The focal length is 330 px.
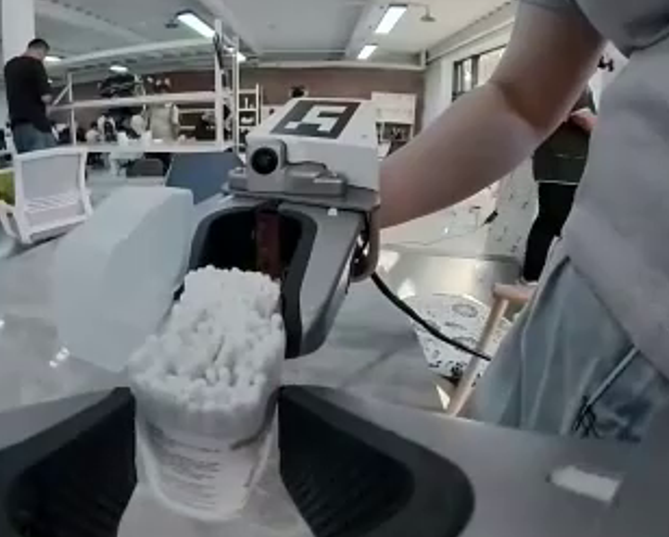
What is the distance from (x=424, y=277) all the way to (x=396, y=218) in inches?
87.40

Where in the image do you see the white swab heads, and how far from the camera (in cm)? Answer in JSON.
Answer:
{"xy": [220, 327], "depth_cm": 11.6}

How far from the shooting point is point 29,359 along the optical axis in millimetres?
241

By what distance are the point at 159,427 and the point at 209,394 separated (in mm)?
25

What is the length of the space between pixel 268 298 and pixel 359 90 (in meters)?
6.21

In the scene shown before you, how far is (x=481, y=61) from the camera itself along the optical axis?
16.272ft

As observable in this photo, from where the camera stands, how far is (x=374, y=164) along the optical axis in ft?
0.69

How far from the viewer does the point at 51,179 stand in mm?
1293

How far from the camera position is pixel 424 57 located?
17.750 feet

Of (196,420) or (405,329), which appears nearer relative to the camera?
(196,420)

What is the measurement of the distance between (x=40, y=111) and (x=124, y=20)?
9.781ft

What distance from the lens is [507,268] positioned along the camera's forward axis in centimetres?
292.9

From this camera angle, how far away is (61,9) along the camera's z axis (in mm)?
2298

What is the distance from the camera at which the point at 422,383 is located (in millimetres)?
361

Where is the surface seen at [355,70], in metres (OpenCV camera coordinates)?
(0.562, -3.414, 5.391)

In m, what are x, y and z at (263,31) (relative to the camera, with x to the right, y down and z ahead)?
(-0.919, -4.033, 4.721)

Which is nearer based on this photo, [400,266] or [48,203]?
[48,203]

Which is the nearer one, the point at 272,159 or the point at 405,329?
the point at 272,159
